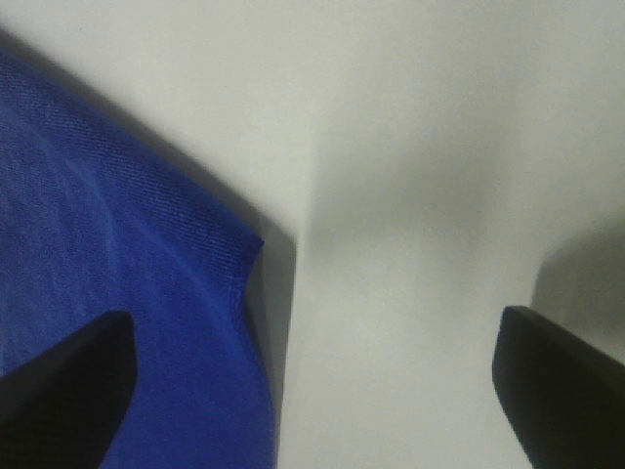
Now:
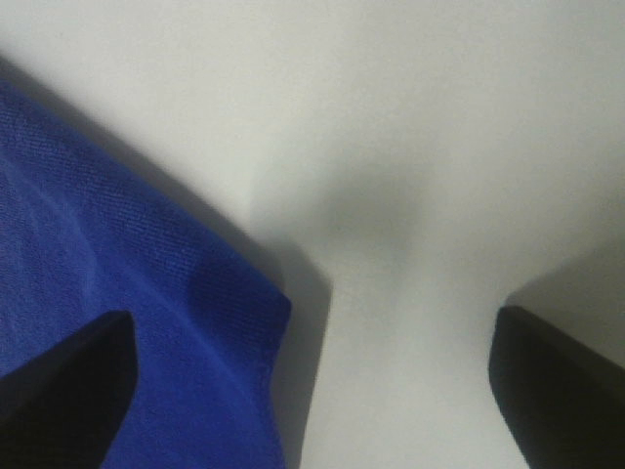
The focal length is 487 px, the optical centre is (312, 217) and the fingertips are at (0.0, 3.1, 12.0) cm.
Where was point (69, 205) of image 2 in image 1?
[88, 169]
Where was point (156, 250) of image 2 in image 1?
[152, 200]
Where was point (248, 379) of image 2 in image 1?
[225, 304]
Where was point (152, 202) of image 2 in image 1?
[150, 162]
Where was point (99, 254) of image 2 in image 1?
[112, 210]
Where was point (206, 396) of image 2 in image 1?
[204, 331]
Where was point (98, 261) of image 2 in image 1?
[113, 216]
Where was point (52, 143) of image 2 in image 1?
[72, 117]
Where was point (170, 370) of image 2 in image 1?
[175, 310]
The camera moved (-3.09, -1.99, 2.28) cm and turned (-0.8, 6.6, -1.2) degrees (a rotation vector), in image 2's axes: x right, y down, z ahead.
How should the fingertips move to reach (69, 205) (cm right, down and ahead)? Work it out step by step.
Same point in image 1: (88, 169)
Lens distortion: small
Corrected for the turn = (88, 169) rotated by (0.8, -6.6, 1.2) degrees = (17, 153)
Disparity in x = 17 − 69 = -52 px
Pixels from centre = 17 − 312 = -295 px
Depth = (focal length × move right − pixels from centre × move ahead) ÷ disparity = (487 × (-3.09) − (-295) × 2.28) ÷ (-52) = (-1504.83 − (-672.6)) ÷ (-52) = -832.23 ÷ (-52) = 16.0 cm
Right of the camera = (x − centre x) × depth ÷ focal length = (69 − 312) × 16.0 ÷ 487 = -8.0 cm
Down from the camera = (y − centre y) × depth ÷ focal length = (205 − 217) × 16.0 ÷ 487 = -0.4 cm
From the fingertips = (right, down, depth) − fingertips = (-8.0, -0.4, 16.0) − (0.0, 3.1, 12.0) = (-8.0, -3.5, 4.0) cm
Between the fingers? no
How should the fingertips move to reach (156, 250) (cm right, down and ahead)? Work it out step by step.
Same point in image 1: (152, 200)
Lens distortion: small
Corrected for the turn = (152, 200) rotated by (0.8, -6.6, 1.2) degrees = (87, 188)
Disparity in x = 87 − 156 = -69 px
Pixels from centre = 87 − 312 = -225 px
Depth = (focal length × move right − pixels from centre × move ahead) ÷ disparity = (487 × (-3.09) − (-225) × 2.28) ÷ (-69) = (-1504.83 − (-513)) ÷ (-69) = -991.83 ÷ (-69) = 14.4 cm
Right of the camera = (x − centre x) × depth ÷ focal length = (156 − 312) × 14.4 ÷ 487 = -4.6 cm
Down from the camera = (y − centre y) × depth ÷ focal length = (250 − 217) × 14.4 ÷ 487 = 1.0 cm
From the fingertips = (right, down, depth) − fingertips = (-4.6, 1.0, 14.4) − (0.0, 3.1, 12.0) = (-4.6, -2.1, 2.4) cm
Between the fingers? no
